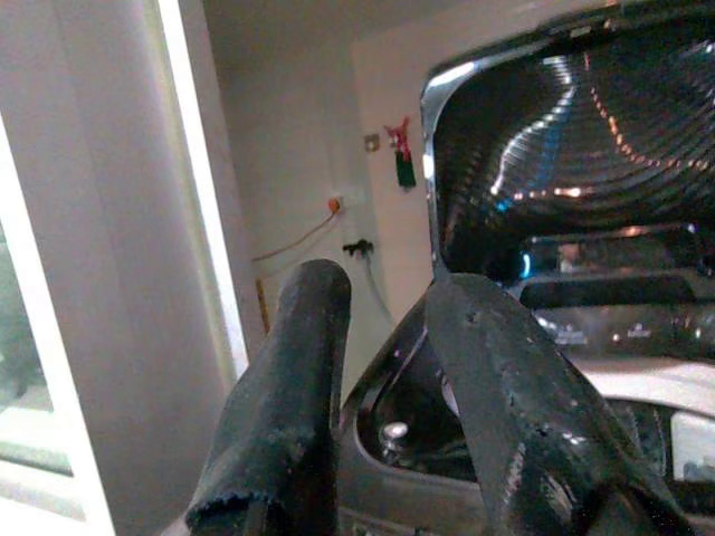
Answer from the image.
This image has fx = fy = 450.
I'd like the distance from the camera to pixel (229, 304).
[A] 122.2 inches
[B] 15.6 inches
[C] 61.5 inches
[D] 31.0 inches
[B] 15.6 inches
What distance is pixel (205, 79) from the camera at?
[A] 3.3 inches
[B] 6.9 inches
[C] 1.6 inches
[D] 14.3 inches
[D] 14.3 inches
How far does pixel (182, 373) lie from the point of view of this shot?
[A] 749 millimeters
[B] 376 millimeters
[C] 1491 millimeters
[B] 376 millimeters
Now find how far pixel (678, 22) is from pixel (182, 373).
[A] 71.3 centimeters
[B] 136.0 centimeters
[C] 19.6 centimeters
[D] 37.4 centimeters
[A] 71.3 centimeters
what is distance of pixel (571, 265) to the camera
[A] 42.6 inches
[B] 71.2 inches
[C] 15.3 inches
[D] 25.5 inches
[D] 25.5 inches
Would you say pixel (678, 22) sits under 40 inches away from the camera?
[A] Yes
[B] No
[A] Yes
